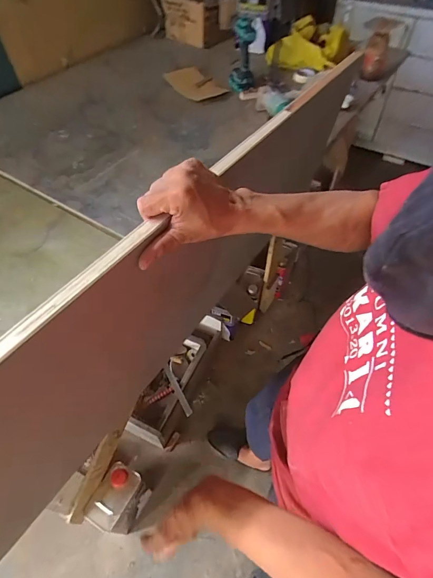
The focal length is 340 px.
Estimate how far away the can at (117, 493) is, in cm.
113.8
